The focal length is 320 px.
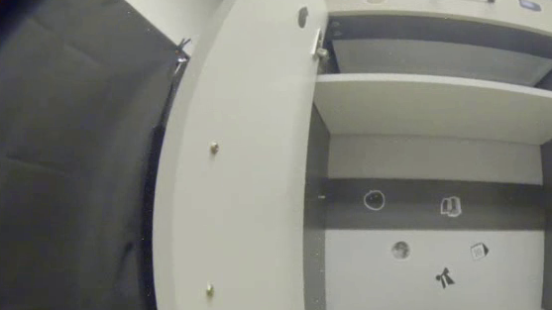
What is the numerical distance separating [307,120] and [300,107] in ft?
0.179

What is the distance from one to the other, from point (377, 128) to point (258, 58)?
0.510 metres

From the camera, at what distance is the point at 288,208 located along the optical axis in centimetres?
41.9

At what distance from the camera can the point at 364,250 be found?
0.705 metres

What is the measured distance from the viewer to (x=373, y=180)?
2.466ft

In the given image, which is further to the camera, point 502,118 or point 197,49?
point 502,118

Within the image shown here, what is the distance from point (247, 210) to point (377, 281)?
0.538 metres

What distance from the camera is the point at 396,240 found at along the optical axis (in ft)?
2.259

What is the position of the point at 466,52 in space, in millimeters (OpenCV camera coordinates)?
(436, -328, 671)

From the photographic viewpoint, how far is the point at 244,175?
0.984 ft

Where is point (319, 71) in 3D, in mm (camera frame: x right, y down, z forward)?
(73, -190, 619)

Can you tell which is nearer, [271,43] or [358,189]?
[271,43]

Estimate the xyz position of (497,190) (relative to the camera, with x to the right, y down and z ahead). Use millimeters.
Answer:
(551, 79, 650)

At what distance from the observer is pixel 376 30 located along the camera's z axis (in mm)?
681

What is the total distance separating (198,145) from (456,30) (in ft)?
2.175

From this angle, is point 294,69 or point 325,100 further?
point 325,100

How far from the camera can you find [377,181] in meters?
0.748

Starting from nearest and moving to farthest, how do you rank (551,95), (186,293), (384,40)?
1. (186,293)
2. (551,95)
3. (384,40)

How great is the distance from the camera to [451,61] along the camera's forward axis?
0.722 meters

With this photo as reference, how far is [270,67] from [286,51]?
73 millimetres

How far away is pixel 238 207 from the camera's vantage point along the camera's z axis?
283mm

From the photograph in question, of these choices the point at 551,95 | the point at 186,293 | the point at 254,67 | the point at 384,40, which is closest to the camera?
the point at 186,293

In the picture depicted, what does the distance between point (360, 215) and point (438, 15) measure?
57.4 cm
